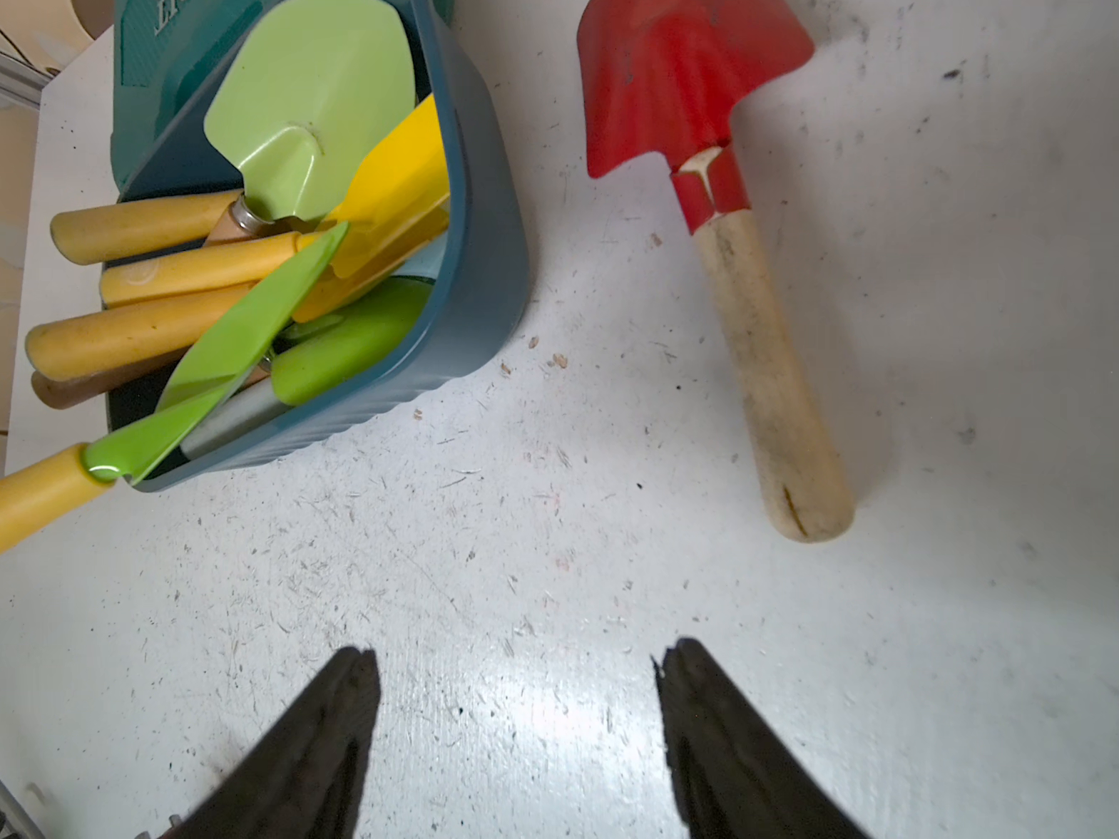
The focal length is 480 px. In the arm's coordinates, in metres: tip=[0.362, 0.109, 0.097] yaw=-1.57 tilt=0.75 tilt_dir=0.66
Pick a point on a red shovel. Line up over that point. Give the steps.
Red shovel: pixel (684, 47)
Going straight down, the gripper lands at: (634, 578)
Error right in the picture ≈ 0.027 m
Error up in the picture ≈ 0.160 m
Picture right, in the arm's axes = (cos(yaw), sin(yaw)) = (cos(-1.57), sin(-1.57)) = (0.001, -1.000)
Picture up, in the arm's axes = (-sin(yaw), cos(yaw)) = (1.000, 0.001)
Move = error right × picture right + error up × picture up = 0.027 × (0.001, -1.000) + 0.160 × (1.000, 0.001) = (0.160, -0.027) m
New position = tip + move = (0.362, 0.109) + (0.160, -0.027) = (0.522, 0.082) m
Length of the move = √(0.160² + (-0.027)²) = 0.162 m
Lined up already (within 0.02 m)? 0.162 ≥ 0.02, so no
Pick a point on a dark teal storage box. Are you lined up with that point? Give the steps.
Dark teal storage box: pixel (479, 296)
Going straight down, the gripper lands at: (634, 578)
Error right in the picture ≈ -0.037 m
Error up in the picture ≈ 0.090 m
Picture right, in the arm's axes = (cos(yaw), sin(yaw)) = (cos(-1.57), sin(-1.57)) = (0.001, -1.000)
Picture up, in the arm's axes = (-sin(yaw), cos(yaw)) = (1.000, 0.001)
Move = error right × picture right + error up × picture up = -0.037 × (0.001, -1.000) + 0.090 × (1.000, 0.001) = (0.090, 0.037) m
New position = tip + move = (0.362, 0.109) + (0.090, 0.037) = (0.452, 0.146) m
Length of the move = √(0.090² + 0.037²) = 0.097 m
Lined up (within 0.02 m)? 0.097 ≥ 0.02, so no
